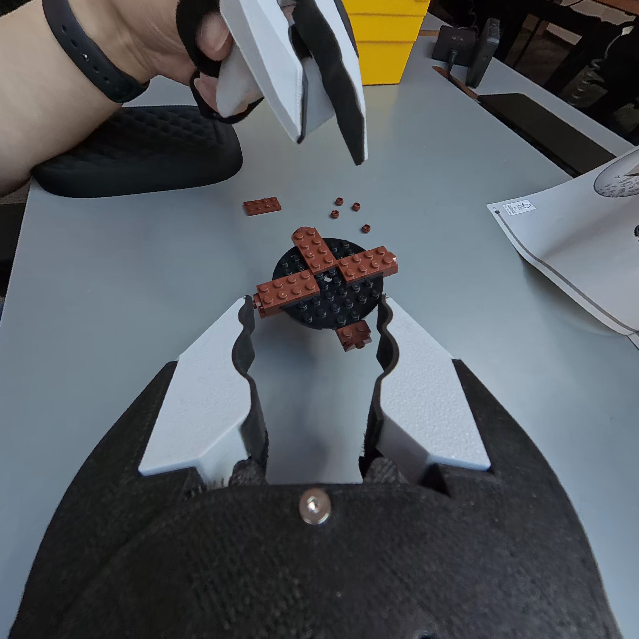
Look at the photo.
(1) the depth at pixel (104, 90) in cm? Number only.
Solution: 20
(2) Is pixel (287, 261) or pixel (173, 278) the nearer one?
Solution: pixel (287, 261)
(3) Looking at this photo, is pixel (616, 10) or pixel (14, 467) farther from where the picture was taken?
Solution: pixel (616, 10)
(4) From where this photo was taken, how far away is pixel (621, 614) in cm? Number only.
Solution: 13
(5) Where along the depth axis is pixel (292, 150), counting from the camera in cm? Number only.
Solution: 31
